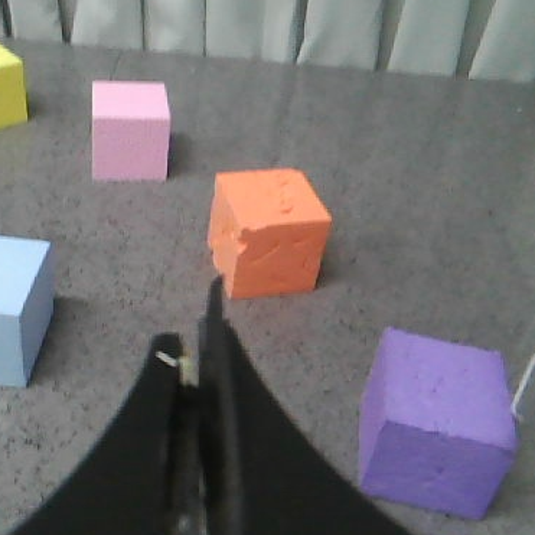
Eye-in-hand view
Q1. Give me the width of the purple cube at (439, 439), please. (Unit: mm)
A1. It measures about 77 mm.

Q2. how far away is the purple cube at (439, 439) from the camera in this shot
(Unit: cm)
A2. Roughly 31.9 cm from the viewpoint.

